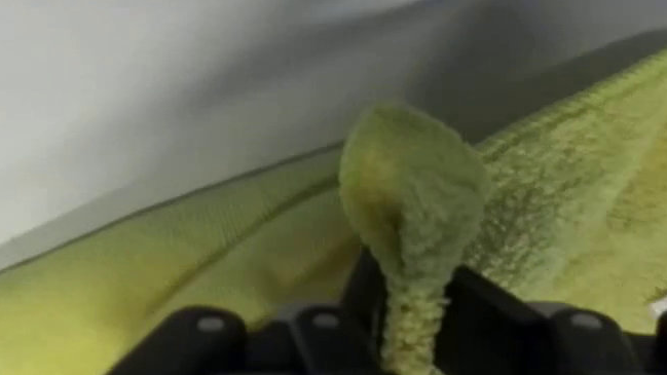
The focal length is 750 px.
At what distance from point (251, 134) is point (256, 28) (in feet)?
0.115

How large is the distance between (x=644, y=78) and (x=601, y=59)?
0.015 meters

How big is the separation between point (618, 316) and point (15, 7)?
8.34 inches

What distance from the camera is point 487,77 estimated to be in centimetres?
23.5

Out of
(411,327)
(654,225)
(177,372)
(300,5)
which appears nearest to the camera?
(177,372)

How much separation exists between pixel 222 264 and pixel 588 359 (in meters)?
0.144

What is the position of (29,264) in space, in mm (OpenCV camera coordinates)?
(-106, 27, 254)

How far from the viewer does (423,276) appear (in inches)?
5.91

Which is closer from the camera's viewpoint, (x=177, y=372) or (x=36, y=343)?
(x=177, y=372)

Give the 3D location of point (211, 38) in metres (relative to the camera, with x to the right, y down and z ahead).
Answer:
(-0.036, -0.044, 0.221)

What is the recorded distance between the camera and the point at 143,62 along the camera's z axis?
0.732ft

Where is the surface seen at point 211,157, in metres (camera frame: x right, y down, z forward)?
(-0.040, -0.010, 0.242)

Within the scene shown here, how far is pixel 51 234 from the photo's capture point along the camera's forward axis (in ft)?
0.829

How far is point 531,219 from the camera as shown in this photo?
0.748 ft

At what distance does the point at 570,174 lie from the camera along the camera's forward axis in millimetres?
227

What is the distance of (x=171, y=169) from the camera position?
24.3cm

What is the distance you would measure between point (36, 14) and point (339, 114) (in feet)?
0.313

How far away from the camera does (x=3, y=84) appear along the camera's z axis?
8.80 inches

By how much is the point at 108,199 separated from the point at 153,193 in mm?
16

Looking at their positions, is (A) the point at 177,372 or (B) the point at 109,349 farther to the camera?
(B) the point at 109,349

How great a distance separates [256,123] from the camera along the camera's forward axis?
9.30 inches

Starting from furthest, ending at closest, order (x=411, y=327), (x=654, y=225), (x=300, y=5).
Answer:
1. (x=654, y=225)
2. (x=300, y=5)
3. (x=411, y=327)

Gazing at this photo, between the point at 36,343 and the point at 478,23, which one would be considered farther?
the point at 36,343
